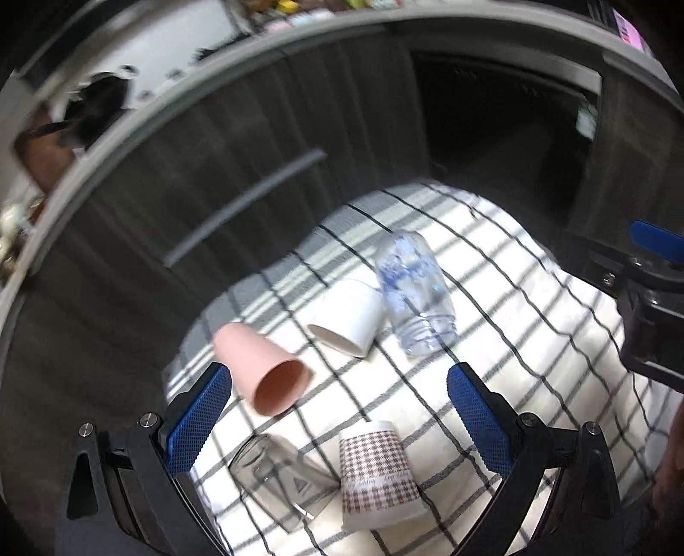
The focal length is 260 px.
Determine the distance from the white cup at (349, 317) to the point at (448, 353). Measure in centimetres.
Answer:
11.7 centimetres
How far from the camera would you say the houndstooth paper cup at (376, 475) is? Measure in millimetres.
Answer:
166 millimetres
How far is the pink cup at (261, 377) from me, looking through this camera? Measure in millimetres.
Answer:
227 millimetres
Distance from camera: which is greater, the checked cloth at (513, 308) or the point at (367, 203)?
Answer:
the point at (367, 203)
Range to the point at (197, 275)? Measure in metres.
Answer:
0.748 metres
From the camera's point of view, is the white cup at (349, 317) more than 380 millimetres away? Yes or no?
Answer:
no
